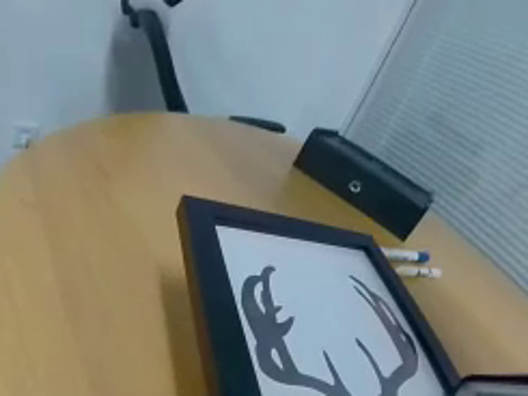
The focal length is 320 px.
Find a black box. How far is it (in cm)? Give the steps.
Position in the image: (365, 181)
Opposite edges: (306, 142), (422, 221)
Span in pixels = √((422 - 306)² + (221 - 142)²) = 140 px
Real span ≈ 25.5 cm
Depth = focal length · real span / span in pixels = 320 · 25.5 / 140 = 58.3 cm
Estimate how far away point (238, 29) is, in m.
1.137
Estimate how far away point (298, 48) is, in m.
1.270
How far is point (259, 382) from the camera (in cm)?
11.9
